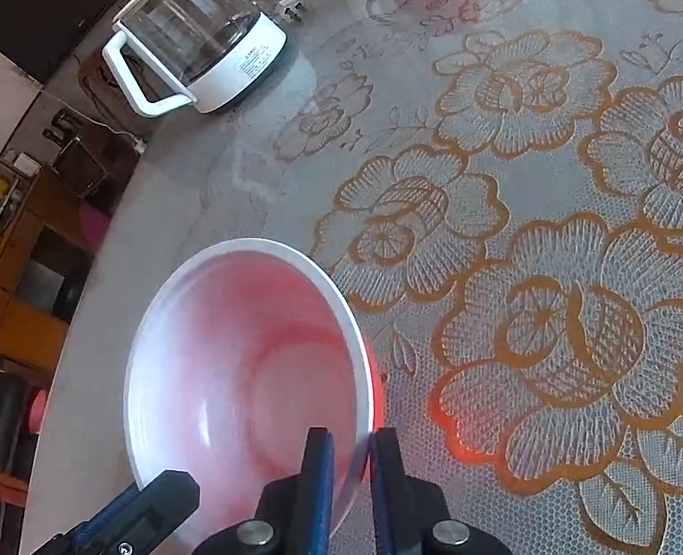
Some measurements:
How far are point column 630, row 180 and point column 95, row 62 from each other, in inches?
90.2 inches
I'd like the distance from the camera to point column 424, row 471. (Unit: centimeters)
16.5 centimeters
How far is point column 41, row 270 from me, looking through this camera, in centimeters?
256.1 centimeters
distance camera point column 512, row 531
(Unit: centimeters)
13.3 centimeters
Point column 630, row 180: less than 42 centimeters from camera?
yes
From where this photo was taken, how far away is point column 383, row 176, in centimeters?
26.7 centimeters
